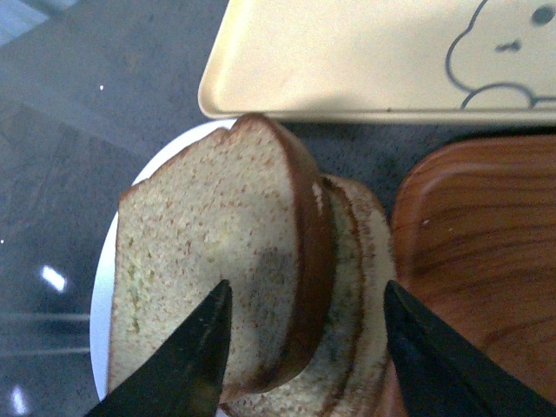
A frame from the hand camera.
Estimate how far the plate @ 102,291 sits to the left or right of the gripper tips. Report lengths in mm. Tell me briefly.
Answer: 140 mm to the left, more or less.
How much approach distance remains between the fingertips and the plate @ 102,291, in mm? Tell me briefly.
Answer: About 118 mm along the axis.
